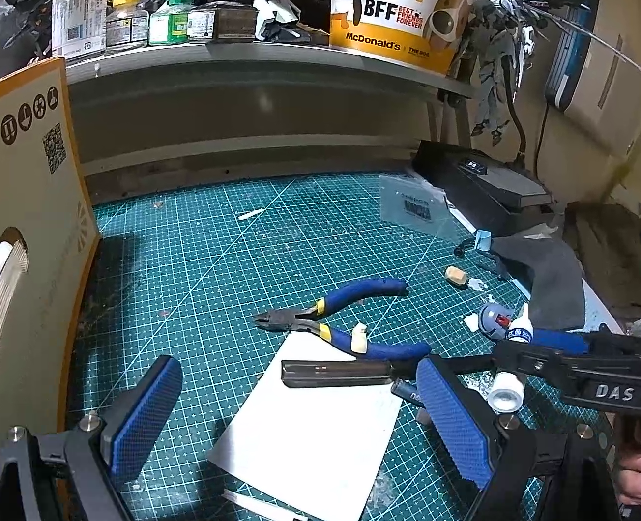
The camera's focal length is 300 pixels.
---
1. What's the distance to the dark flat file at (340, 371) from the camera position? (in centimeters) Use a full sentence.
In this image, the depth of the dark flat file at (340, 371) is roughly 15.9 centimeters.
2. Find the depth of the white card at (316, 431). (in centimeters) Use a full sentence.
The white card at (316, 431) lies at roughly 13.9 centimeters from the camera.
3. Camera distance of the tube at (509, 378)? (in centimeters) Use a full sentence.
From where the picture was taken, the tube at (509, 378) is about 15.8 centimeters away.
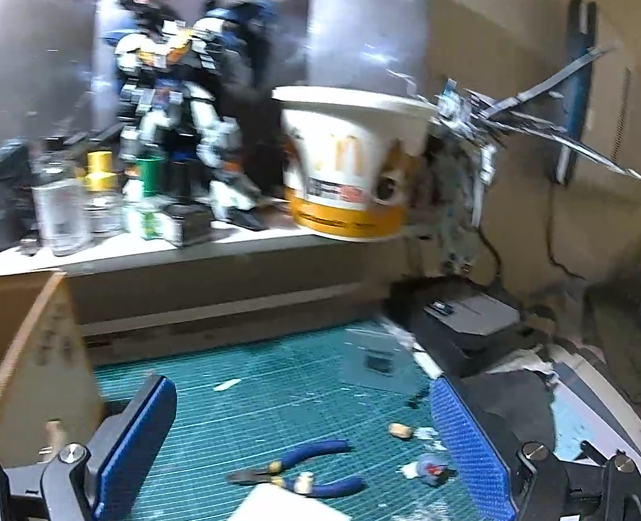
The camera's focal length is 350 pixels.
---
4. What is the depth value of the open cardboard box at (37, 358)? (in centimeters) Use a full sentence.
From the viewpoint of this photo, the open cardboard box at (37, 358) is 16.9 centimeters away.
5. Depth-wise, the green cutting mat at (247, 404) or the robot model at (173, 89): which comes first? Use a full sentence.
Comparing the green cutting mat at (247, 404) with the robot model at (173, 89), the nearer to the camera is the robot model.
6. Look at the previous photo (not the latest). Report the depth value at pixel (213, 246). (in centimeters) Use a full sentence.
The camera sees pixel (213, 246) at a depth of 22.5 centimeters.
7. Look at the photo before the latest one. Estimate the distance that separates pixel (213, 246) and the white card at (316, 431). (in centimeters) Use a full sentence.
The Euclidean distance from pixel (213, 246) to the white card at (316, 431) measures 15.5 centimeters.
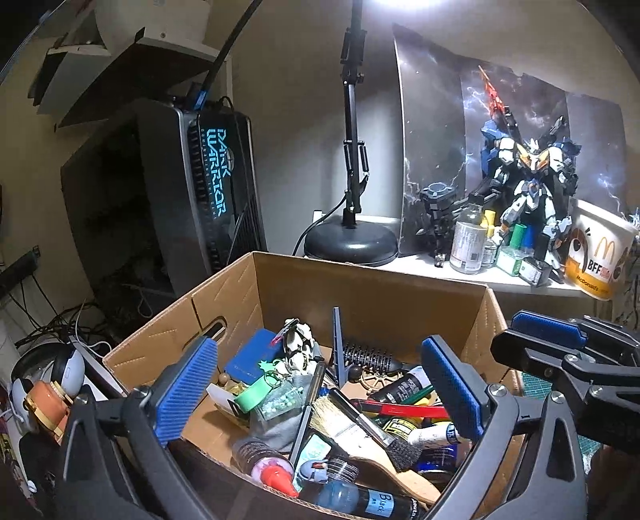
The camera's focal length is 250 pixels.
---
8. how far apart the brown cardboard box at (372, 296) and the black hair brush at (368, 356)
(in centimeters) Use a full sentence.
The segment joining the brown cardboard box at (372, 296) and the black hair brush at (368, 356) has a length of 9.4 centimeters.
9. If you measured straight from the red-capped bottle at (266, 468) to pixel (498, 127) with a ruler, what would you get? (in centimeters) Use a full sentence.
The vector from the red-capped bottle at (266, 468) to pixel (498, 127) has a length of 53.8 centimeters.
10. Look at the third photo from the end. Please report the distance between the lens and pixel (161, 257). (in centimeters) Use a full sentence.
Pixel (161, 257) lies at roughly 20.7 centimeters from the camera.
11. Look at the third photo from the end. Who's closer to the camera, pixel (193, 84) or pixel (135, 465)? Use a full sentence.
Of pixel (193, 84) and pixel (135, 465), nearest the camera position is pixel (135, 465).
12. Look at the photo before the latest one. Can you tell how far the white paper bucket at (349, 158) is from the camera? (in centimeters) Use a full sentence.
Looking through the camera, the white paper bucket at (349, 158) is about 31.4 centimeters away.
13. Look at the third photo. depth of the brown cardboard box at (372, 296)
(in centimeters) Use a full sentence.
The distance between the camera and the brown cardboard box at (372, 296) comes out to 32.0 centimeters.
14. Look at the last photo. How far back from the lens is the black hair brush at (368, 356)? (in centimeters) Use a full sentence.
Looking through the camera, the black hair brush at (368, 356) is about 34.2 centimeters away.
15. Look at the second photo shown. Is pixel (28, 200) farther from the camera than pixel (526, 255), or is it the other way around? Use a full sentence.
Ranking pixel (28, 200) and pixel (526, 255) by depth, the farther comes out as pixel (526, 255).
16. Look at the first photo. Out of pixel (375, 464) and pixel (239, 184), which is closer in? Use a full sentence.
In the depth comparison of pixel (375, 464) and pixel (239, 184), the closer one is pixel (375, 464).
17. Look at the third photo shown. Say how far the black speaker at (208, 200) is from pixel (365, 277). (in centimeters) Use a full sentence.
A straight line from the black speaker at (208, 200) to pixel (365, 277) would be 22.7 centimeters long.
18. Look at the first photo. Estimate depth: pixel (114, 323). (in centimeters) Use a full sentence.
The scene depth at pixel (114, 323) is 15.9 centimeters.
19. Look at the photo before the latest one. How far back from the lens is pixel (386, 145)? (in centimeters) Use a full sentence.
From the lens, pixel (386, 145) is about 31.0 centimeters away.
